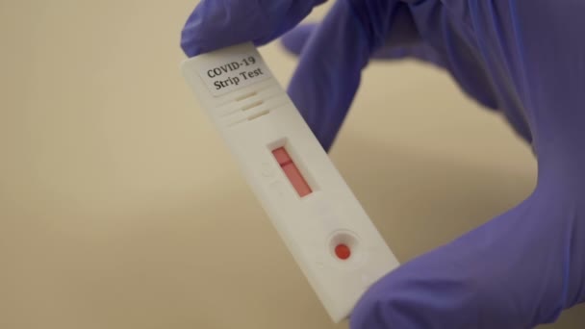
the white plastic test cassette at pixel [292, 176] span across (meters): 0.020
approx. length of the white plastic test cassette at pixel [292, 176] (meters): 0.067
